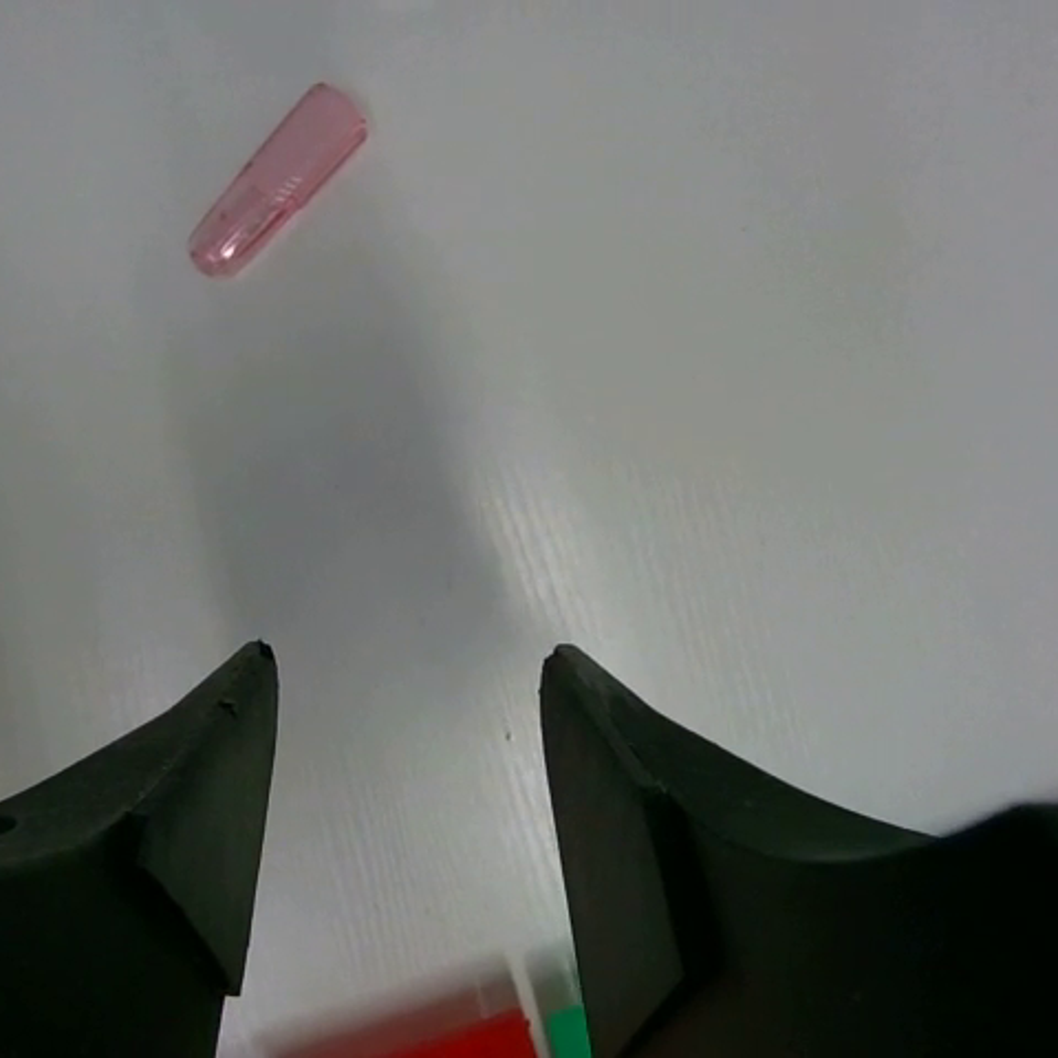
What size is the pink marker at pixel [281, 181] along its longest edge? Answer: 3.5 in
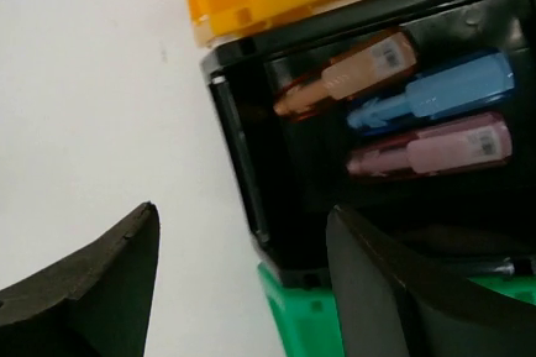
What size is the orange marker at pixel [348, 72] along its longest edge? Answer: 3.3 in
